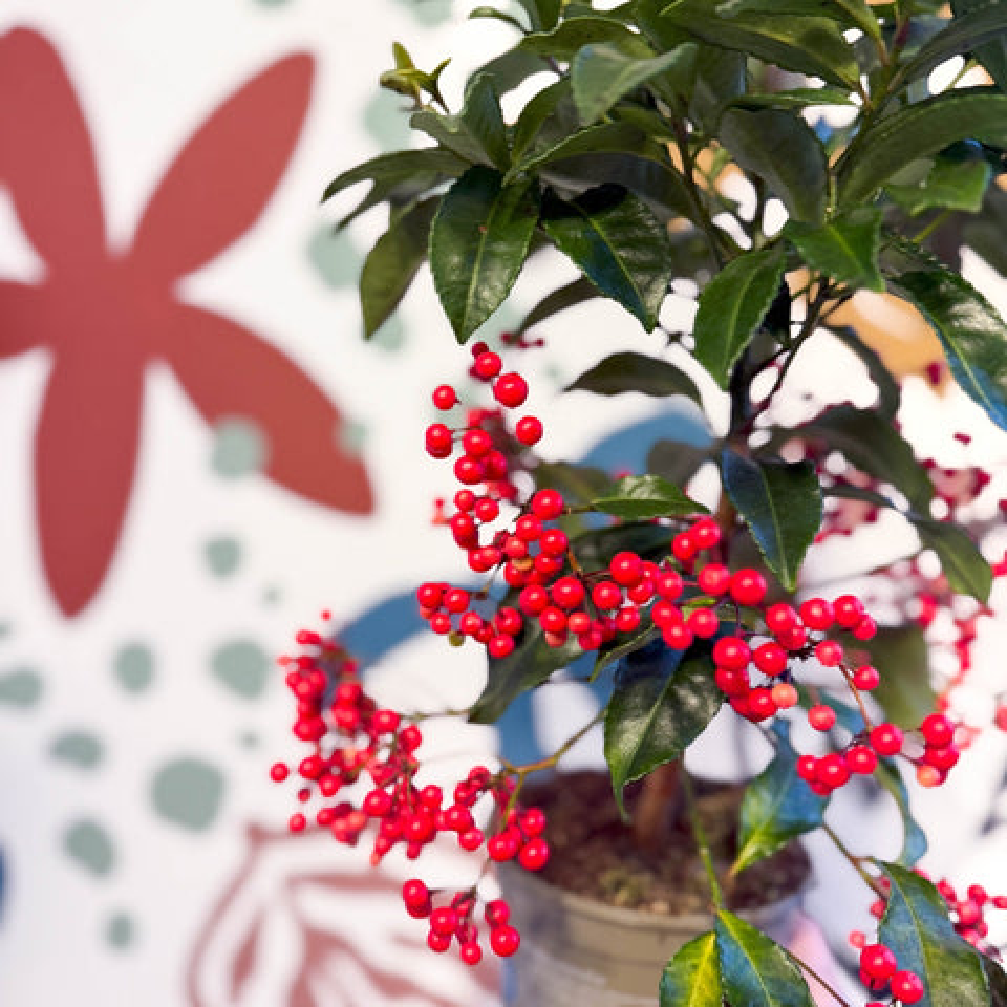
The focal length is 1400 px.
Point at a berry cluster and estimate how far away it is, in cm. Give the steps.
Position in the image: (649, 596)
Edges: (426, 441), (955, 760)
Size in the image = √((955 − 426)² + (760 − 441)²) = 618 px
Actual size ≈ 24.8 cm
Depth = focal length × actual size ÷ size in the image = 1400 × 24.8 ÷ 618 = 56.2 cm
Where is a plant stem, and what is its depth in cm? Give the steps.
Position in the image: (701, 842)
Edges: (682, 770), (720, 909)
Size in the image = √((720 − 682)² + (909 − 770)²) = 144 px
Actual size ≈ 6.2 cm
Depth = focal length × actual size ÷ size in the image = 1400 × 6.2 ÷ 144 = 60.3 cm
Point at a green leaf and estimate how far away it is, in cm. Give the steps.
Position in the image: (479, 246)
Edges: (458, 340), (498, 173)
Size in the image = √((498 − 458)² + (340 − 173)²) = 172 px
Actual size ≈ 6.8 cm
Depth = focal length × actual size ÷ size in the image = 1400 × 6.8 ÷ 172 = 55.3 cm
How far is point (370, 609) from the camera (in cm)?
89.1
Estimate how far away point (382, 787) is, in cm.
62.1
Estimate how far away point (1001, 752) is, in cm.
81.4
